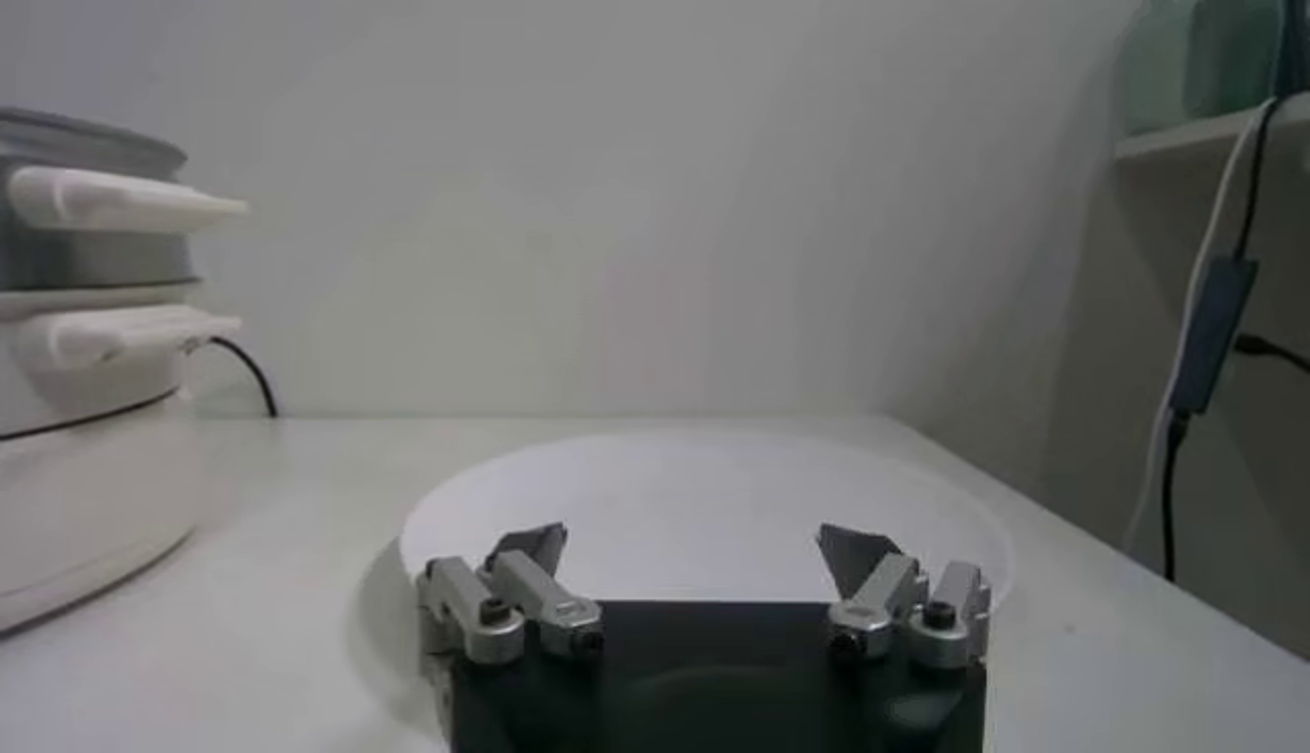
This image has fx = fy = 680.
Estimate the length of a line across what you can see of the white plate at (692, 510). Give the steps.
Actual size ≈ 30.8 cm
Edge pixels: (414, 511), (996, 519)
Apparent size = √((996 − 414)² + (519 − 511)²) = 582 px
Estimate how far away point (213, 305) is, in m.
0.665
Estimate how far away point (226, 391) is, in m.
0.679
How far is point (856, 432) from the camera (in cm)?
66.6
